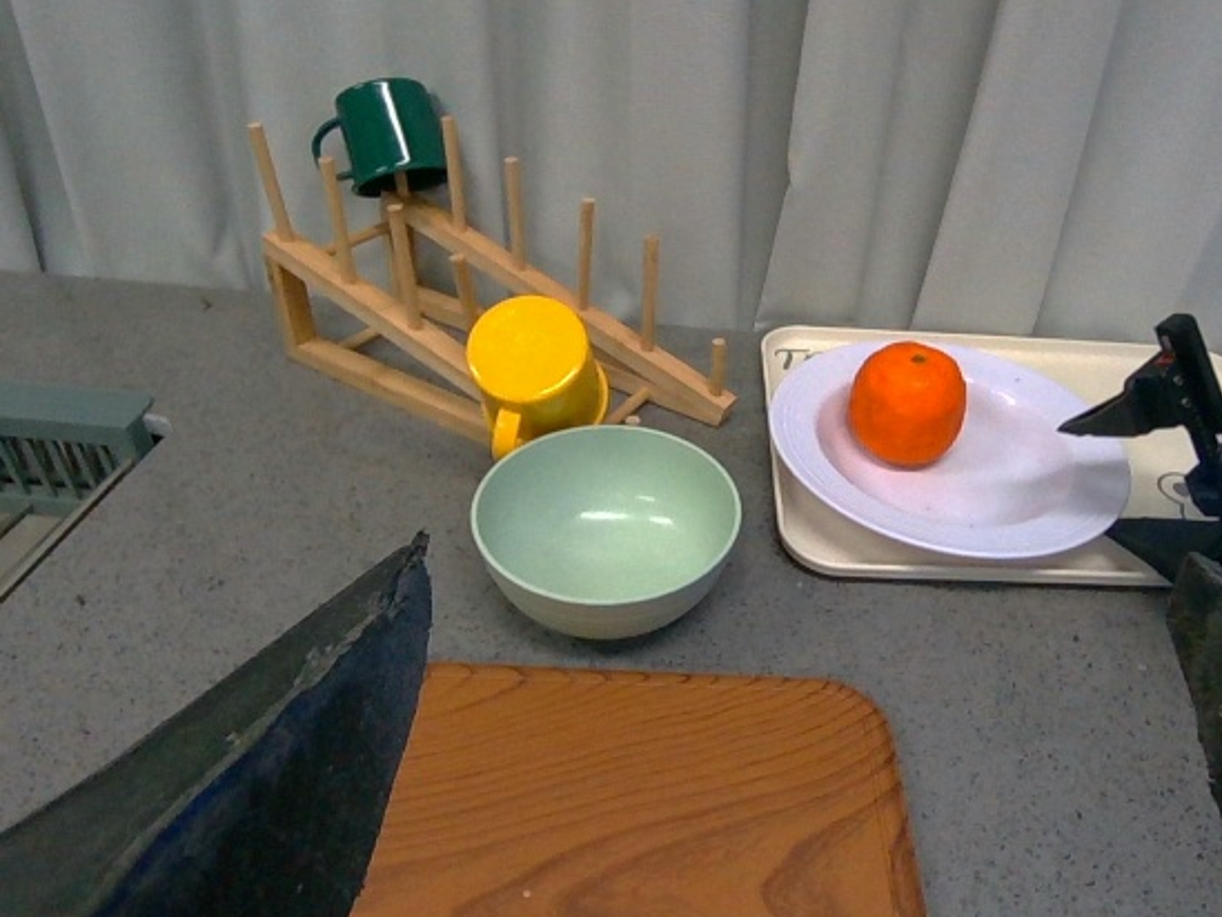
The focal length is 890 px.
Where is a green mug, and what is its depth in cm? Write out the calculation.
Position in the image: (390, 125)
Opposite edges: (370, 82), (384, 192)
Size in pixels = sqrt((384 - 370)^2 + (192 - 82)^2) = 111 px
Real size ≈ 8.0 cm
Distance = focal length * real size / size in pixels = 890 * 8.0 / 111 = 64.1 cm
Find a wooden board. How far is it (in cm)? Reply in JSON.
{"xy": [648, 809], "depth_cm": 37.5}
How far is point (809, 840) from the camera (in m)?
0.368
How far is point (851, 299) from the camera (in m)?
0.731
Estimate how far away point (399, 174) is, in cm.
67.2
